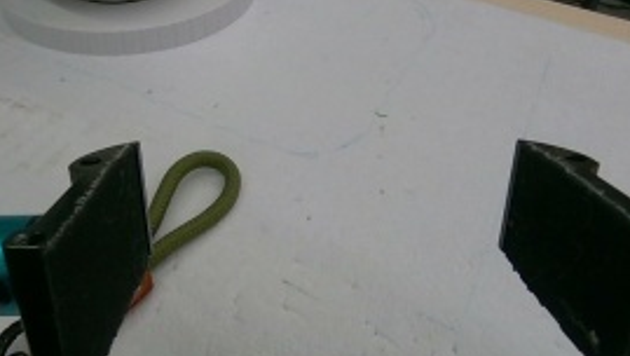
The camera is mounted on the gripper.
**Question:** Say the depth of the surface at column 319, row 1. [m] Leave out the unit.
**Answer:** 0.351

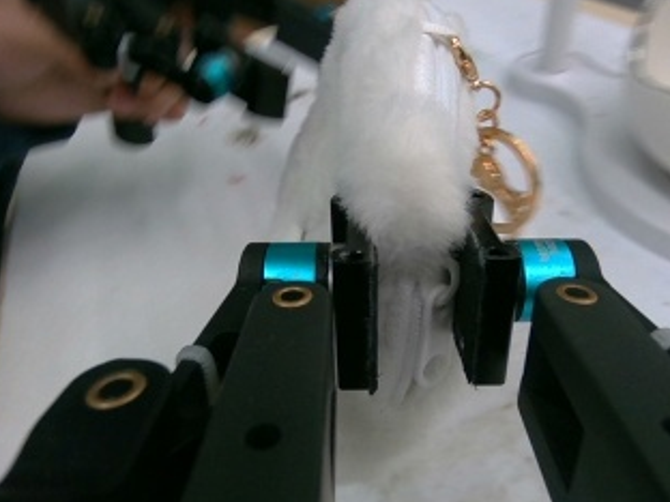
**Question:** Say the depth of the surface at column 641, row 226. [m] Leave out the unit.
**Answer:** 0.222

